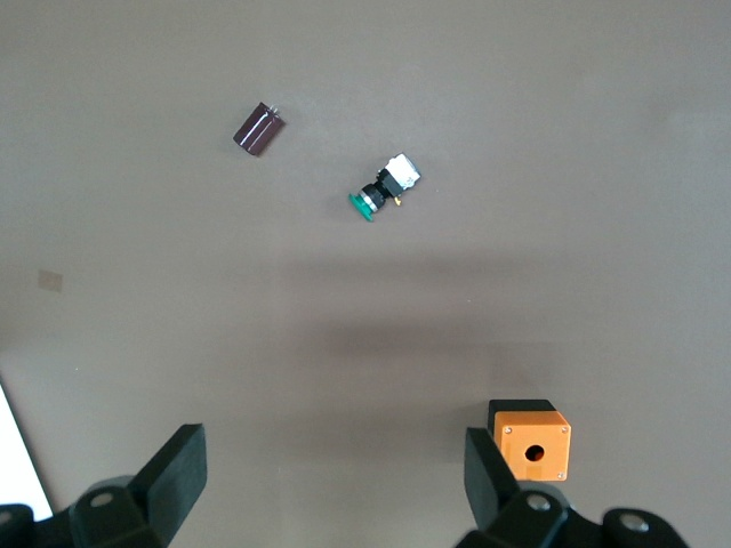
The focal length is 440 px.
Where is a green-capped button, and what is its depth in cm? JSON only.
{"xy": [383, 188], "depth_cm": 48.5}
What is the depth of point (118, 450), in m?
0.58
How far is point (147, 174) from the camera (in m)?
0.51
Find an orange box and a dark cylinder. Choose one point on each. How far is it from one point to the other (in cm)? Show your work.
Orange box: pixel (531, 438), depth ≈ 49.6 cm
Dark cylinder: pixel (259, 127), depth ≈ 47.5 cm
Difference in the image plane ≈ 45.8 cm
Depth difference = 49.6 - 47.5 = 2.1 cm
Distance = √(difference in the image plane² + depth difference²) = √(45.8² + 2.1²) = 45.8 cm
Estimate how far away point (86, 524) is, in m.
0.10
